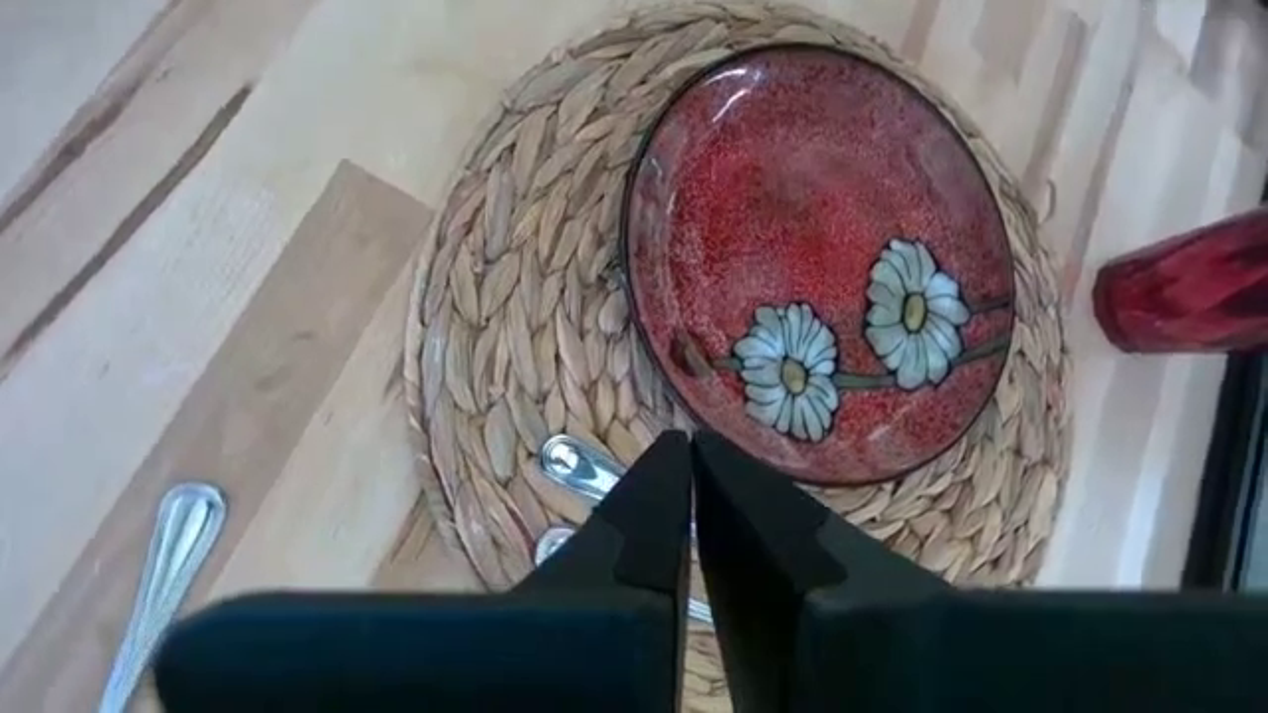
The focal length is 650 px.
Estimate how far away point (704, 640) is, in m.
0.29
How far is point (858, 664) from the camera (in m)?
0.05
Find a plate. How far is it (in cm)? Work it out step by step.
Location: (817, 256)
Edges: (717, 66), (916, 464)
Apparent size = sqrt((916 - 717)**2 + (464 - 66)**2) = 445 px
Actual size ~ 21.1 cm
Distance = focal length * actual size / apparent size = 650 * 21.1 / 445 = 30.8 cm
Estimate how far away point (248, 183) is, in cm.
25.7
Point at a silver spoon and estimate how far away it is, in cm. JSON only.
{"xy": [191, 508], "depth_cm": 23.9}
